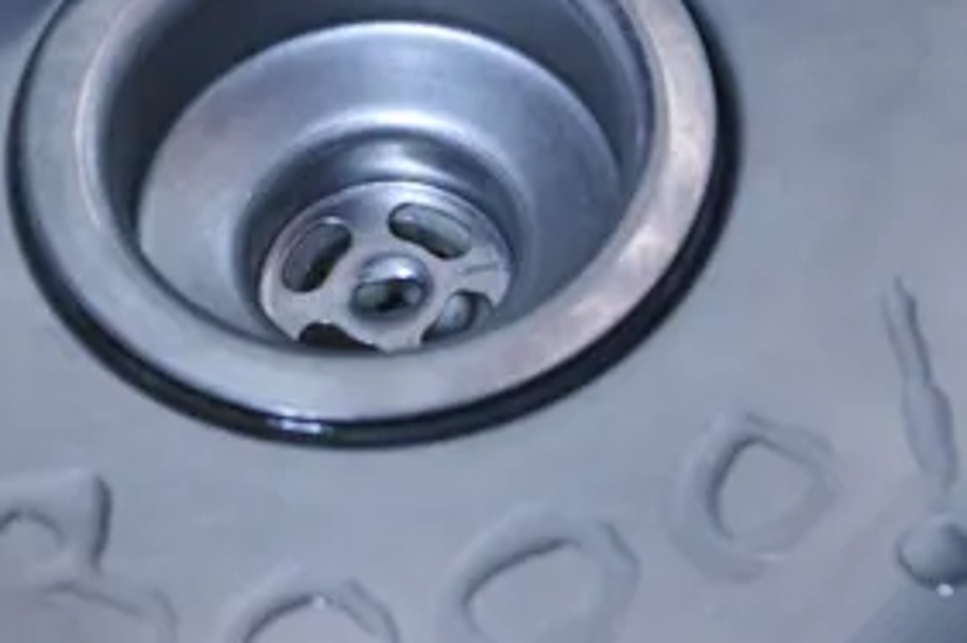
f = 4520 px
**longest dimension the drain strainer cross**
4.1 centimetres

